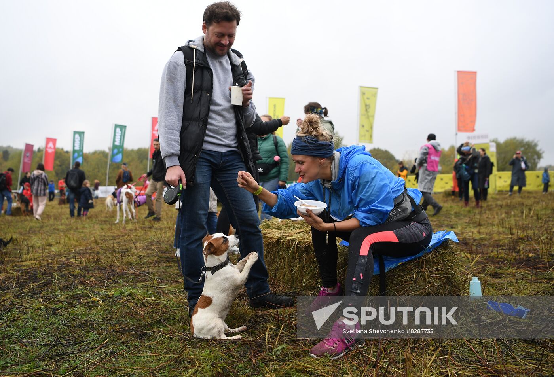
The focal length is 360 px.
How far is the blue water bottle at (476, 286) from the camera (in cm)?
287.7
